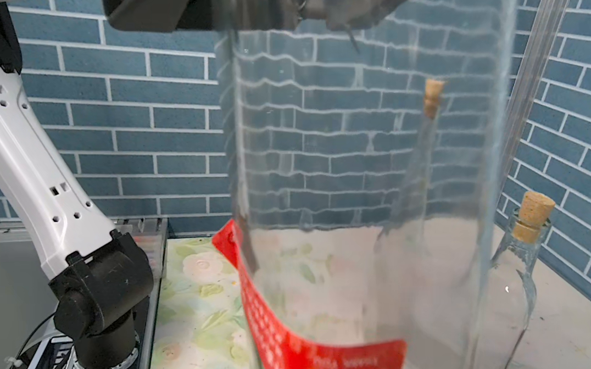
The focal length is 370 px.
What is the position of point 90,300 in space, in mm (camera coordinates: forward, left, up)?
(355, 196, -104)

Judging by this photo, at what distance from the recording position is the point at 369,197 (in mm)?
113

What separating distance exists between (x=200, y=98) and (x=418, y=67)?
0.588 metres

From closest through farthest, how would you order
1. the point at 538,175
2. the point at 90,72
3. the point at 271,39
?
1. the point at 271,39
2. the point at 90,72
3. the point at 538,175

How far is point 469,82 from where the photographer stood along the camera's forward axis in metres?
0.101

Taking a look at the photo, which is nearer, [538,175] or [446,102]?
[446,102]

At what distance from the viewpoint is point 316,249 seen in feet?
0.369

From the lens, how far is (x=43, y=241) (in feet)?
1.187

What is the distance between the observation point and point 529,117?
0.791 m

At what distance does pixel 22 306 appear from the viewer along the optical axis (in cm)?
49.8

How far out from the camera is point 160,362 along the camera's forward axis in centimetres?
44.9

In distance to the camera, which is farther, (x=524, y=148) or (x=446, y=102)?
(x=524, y=148)

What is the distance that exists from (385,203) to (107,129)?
0.628 m

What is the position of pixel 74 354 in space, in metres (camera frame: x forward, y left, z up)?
(0.435, 0.260, -0.187)

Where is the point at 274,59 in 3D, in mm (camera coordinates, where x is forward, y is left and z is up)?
(97, 5, 30)

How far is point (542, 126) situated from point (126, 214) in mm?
847

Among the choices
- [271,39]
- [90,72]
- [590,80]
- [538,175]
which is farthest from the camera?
[538,175]

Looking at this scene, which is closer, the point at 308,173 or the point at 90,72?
the point at 308,173

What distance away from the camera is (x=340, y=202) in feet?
0.374

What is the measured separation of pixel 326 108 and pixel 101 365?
1.419ft

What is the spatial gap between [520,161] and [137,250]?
79.4 centimetres

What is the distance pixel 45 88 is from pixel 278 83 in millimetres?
632

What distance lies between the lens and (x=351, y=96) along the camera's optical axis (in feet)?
0.336
